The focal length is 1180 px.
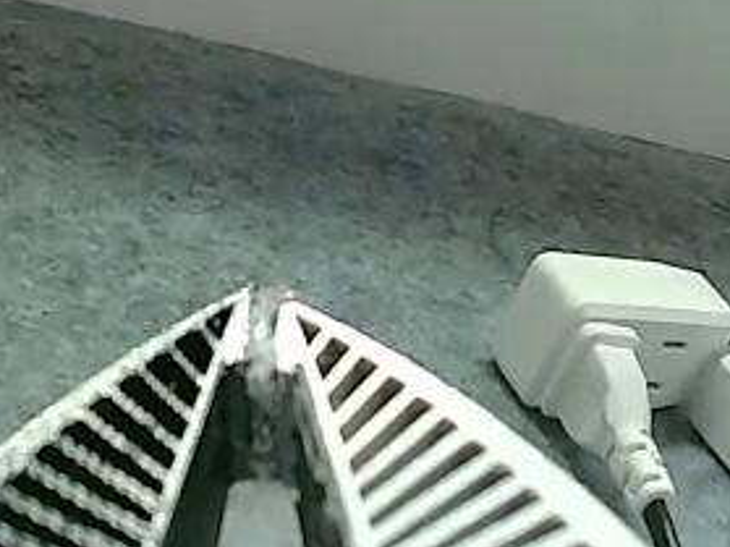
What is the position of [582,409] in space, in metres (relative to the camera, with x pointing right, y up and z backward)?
(0.043, -0.026, -0.237)

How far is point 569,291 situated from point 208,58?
0.155m

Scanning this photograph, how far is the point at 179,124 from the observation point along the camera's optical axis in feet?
1.012

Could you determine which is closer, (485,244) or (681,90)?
(485,244)

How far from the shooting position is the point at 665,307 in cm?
25.0

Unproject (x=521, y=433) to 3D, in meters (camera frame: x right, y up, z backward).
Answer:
(0.032, -0.033, -0.249)

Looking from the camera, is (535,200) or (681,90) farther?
(681,90)

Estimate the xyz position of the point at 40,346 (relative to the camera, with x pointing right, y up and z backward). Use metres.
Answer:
(-0.060, -0.013, -0.218)

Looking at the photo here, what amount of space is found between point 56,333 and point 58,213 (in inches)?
1.66

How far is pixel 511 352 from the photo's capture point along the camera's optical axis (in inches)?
10.02

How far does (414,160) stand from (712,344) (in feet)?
0.358

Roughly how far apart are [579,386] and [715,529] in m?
0.038

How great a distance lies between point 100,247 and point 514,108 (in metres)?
0.187

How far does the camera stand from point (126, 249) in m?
0.253

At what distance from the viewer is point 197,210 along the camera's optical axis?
0.905ft

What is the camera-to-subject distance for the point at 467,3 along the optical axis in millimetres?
375

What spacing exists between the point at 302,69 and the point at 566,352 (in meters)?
0.159

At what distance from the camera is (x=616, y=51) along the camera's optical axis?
1.296ft

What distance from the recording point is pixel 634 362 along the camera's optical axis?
0.777ft

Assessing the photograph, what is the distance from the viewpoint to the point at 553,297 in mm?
244
